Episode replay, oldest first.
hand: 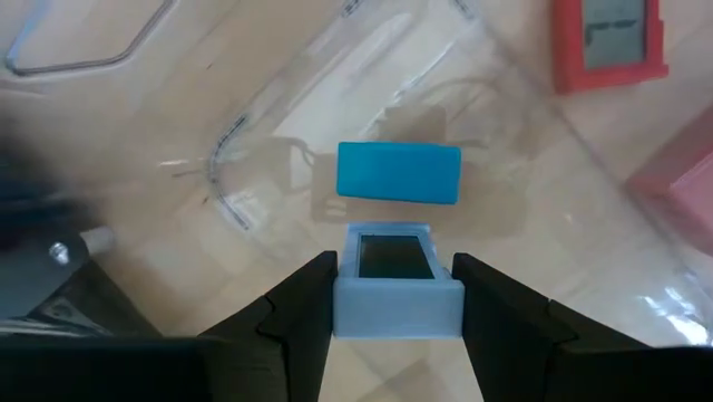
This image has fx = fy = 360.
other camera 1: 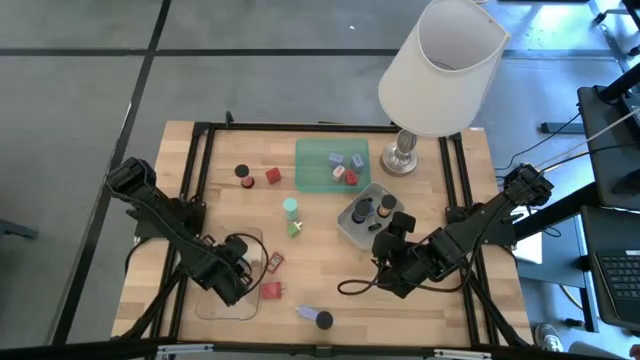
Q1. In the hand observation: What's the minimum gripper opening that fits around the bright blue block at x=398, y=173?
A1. ~16 millimetres

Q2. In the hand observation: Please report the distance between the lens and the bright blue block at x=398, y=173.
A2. ~102 millimetres

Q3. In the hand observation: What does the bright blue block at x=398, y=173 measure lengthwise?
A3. ~35 millimetres

